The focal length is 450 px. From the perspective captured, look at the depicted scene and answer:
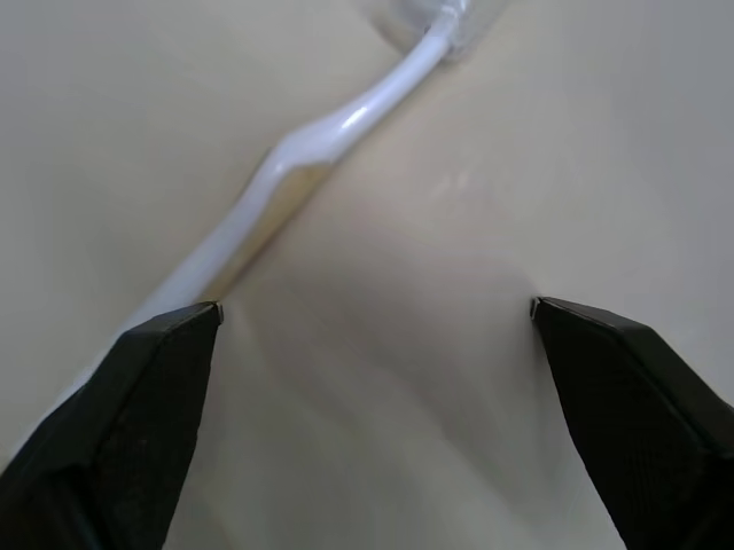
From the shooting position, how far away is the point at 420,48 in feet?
0.330

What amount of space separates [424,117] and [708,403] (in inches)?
3.05

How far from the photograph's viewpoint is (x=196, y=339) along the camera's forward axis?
85 millimetres

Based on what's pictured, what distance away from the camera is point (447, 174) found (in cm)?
10.5

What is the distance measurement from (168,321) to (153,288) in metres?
0.021

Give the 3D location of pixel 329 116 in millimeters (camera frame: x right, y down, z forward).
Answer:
(-7, -35, 98)

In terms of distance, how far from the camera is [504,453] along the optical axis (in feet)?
0.315

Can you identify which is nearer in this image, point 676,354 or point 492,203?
point 676,354

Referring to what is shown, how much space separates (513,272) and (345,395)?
47 mm

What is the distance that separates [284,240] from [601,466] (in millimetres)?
74

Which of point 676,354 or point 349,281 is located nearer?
point 676,354

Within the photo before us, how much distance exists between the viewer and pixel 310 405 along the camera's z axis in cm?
9.8

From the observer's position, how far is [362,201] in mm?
101

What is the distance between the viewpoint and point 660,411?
6.2 cm

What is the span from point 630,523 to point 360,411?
0.168 feet

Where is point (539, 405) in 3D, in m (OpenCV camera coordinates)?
(0.039, 0.028, 0.097)

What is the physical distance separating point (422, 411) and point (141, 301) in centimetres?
6.6

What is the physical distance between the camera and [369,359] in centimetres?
9.9

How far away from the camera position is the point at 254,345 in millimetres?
100

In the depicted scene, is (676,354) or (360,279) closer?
(676,354)

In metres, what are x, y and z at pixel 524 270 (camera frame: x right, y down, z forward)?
(0.037, -0.001, 0.103)
